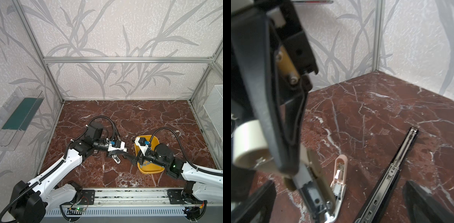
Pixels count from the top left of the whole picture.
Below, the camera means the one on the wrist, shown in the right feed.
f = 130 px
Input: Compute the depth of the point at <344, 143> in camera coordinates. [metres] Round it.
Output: 0.38 m
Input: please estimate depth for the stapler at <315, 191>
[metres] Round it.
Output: 0.10 m
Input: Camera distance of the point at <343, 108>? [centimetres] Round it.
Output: 51 cm
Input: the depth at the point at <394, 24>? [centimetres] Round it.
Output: 66 cm
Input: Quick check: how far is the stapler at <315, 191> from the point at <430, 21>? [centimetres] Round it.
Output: 69 cm
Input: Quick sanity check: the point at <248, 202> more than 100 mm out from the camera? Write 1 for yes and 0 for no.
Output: 0
